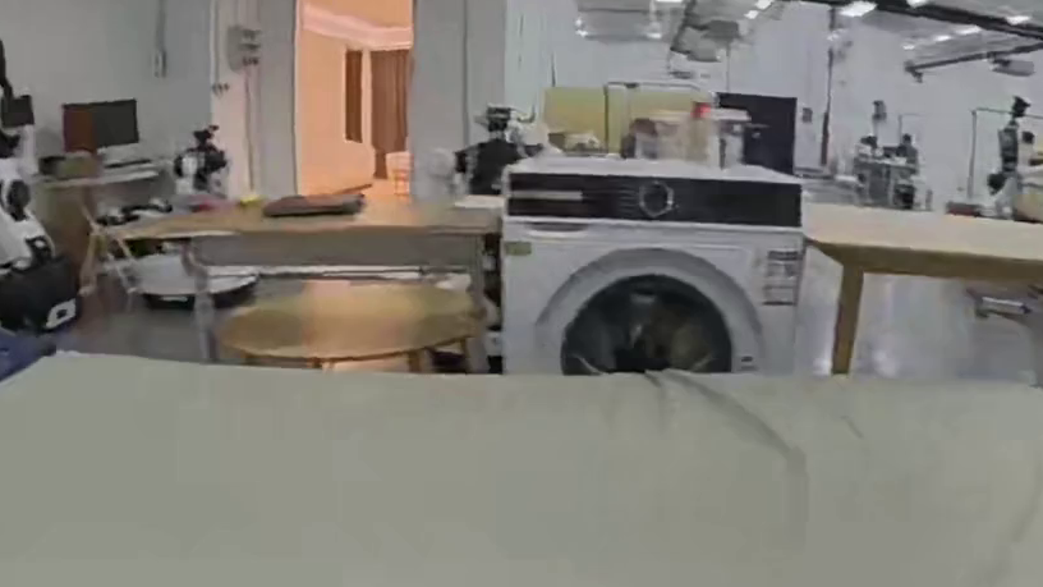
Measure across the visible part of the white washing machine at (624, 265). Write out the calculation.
Actual size ≈ 57.4 cm
Edge pixels: (503, 263), (799, 269)
Size in the image = sqrt((799 - 503)^2 + (269 - 263)^2) = 296 px
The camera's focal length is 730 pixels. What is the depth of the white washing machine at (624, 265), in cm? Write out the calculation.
Distance = focal length * actual size / size in the image = 730 * 57.4 / 296 = 141.6 cm
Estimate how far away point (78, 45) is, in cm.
410.8
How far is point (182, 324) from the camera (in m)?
3.24
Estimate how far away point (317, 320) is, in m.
1.80
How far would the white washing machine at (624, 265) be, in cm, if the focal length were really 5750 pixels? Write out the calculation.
Distance = focal length * actual size / size in the image = 5750 * 57.4 / 296 = 1115.0 cm
